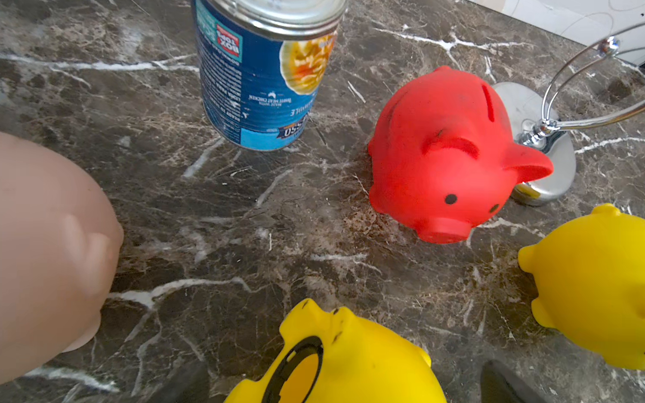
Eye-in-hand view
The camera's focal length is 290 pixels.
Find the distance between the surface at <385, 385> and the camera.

approximately 0.124 m

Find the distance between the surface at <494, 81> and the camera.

approximately 0.369 m

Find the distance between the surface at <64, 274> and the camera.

approximately 0.115 m

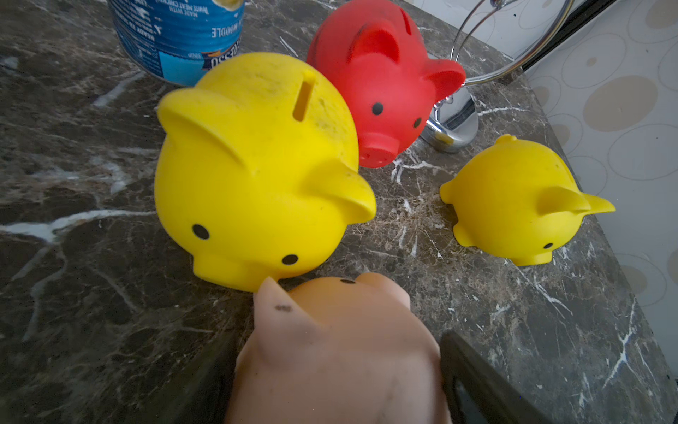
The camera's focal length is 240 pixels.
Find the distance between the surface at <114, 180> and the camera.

approximately 0.147 m

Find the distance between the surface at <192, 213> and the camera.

approximately 0.094 m

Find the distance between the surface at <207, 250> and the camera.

approximately 0.104 m

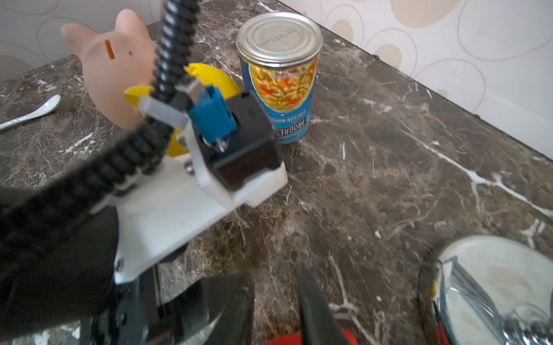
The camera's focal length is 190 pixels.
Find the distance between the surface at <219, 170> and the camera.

approximately 0.079 m

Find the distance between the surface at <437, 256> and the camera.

approximately 0.188 m

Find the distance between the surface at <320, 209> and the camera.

approximately 0.223 m

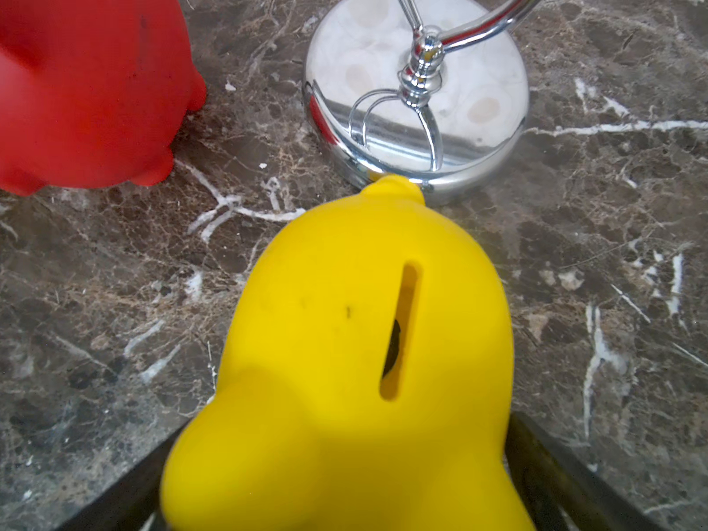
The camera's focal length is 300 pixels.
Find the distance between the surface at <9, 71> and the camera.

approximately 0.095 m

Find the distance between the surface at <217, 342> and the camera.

approximately 0.162 m

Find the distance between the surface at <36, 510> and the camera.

approximately 0.142 m

